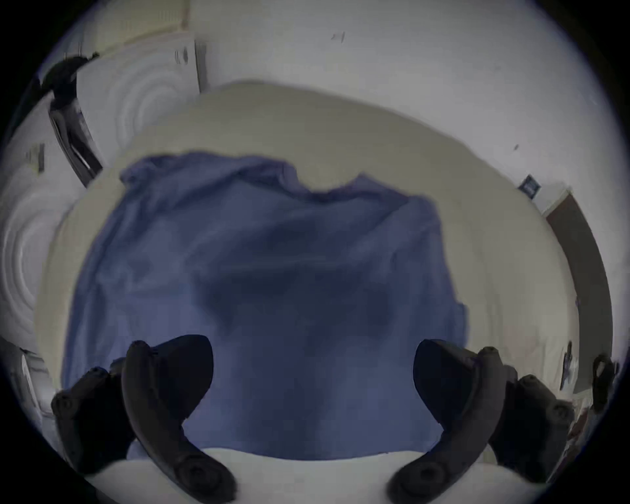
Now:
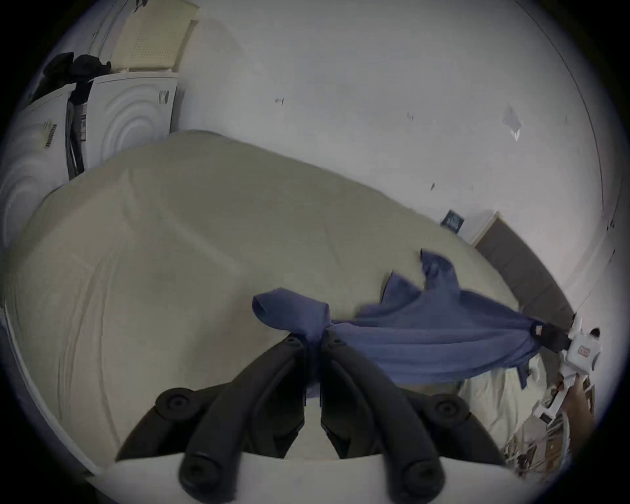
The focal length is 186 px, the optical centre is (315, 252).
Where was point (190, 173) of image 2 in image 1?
[263, 143]
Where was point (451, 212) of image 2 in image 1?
[529, 177]
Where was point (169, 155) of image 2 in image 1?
[212, 120]
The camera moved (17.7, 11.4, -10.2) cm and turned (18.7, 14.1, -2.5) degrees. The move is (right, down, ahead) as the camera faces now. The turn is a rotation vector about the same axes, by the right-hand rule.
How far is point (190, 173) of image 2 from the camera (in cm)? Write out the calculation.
Same point in image 1: (263, 143)
Lens distortion: too large to triangulate
Depth ≈ 39.2 cm
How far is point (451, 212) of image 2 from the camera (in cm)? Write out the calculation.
Same point in image 1: (529, 177)
Lens distortion: too large to triangulate
Depth ≈ 100.7 cm
